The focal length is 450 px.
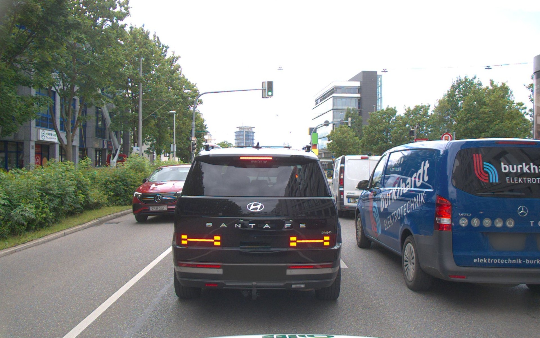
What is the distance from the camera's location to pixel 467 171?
16.6ft

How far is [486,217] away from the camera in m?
4.95

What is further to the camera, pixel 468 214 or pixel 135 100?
pixel 135 100

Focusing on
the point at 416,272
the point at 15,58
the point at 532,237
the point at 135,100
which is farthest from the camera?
the point at 135,100

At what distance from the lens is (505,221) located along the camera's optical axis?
492cm

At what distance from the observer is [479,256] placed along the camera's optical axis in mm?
4932

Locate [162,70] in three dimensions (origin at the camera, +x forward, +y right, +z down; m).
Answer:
(47.67, -11.69, -9.54)

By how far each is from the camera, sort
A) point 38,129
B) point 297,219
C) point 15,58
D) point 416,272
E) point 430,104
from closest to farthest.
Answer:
point 297,219 → point 416,272 → point 15,58 → point 38,129 → point 430,104

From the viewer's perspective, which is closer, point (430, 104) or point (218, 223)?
point (218, 223)

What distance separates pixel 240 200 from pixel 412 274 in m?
2.84

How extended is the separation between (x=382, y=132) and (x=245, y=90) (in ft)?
143

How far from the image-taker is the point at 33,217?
986 centimetres

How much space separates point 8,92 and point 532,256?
18.8 m

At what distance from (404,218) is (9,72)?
58.9 feet

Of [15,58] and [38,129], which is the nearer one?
[15,58]

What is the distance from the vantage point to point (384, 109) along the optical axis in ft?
225

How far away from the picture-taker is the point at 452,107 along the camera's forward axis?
63877 mm

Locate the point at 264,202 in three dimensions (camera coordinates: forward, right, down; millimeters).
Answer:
(4365, -93, 328)

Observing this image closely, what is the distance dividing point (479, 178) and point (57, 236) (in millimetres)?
9222

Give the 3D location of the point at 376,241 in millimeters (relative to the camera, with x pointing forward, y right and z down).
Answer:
(8338, 1876, 1320)

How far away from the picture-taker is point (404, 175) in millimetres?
6654

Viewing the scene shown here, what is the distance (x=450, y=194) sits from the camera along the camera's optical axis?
16.4ft

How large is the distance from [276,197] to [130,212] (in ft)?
41.7
